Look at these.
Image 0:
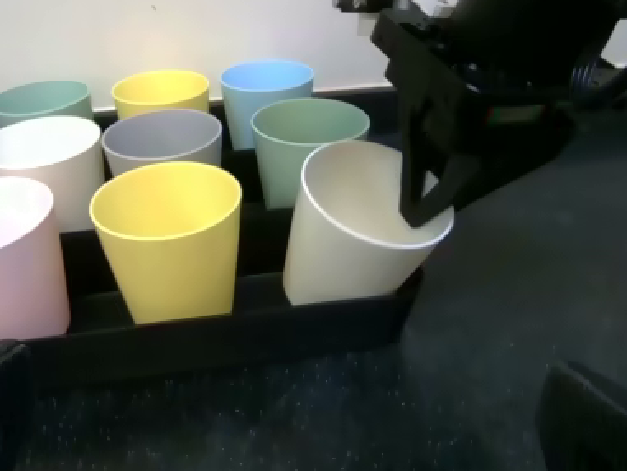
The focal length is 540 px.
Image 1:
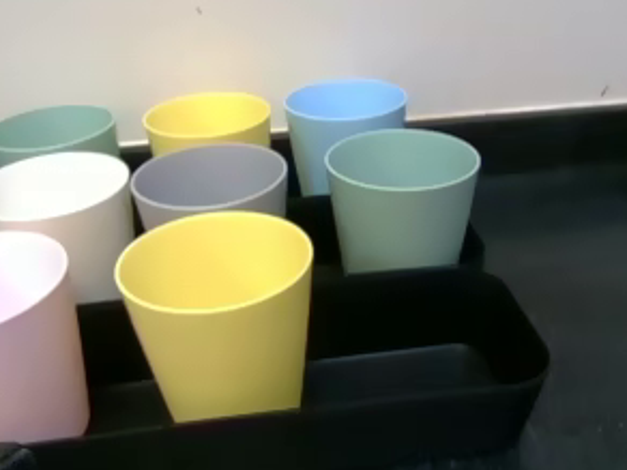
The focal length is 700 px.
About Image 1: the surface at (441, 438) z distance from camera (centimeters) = 26.9
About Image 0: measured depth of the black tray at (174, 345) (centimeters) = 26.0
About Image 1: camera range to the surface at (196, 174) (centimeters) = 37.1
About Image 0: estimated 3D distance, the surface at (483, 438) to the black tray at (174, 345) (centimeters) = 15.1
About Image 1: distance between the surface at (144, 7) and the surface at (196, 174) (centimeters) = 14.3
